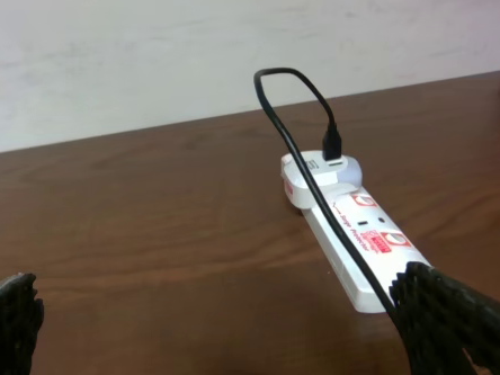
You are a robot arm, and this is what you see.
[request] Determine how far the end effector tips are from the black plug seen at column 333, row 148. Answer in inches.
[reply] 10.9 in in a straight line.
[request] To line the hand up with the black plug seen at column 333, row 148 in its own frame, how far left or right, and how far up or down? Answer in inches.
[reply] Shift 4.6 in right and 2.0 in down.
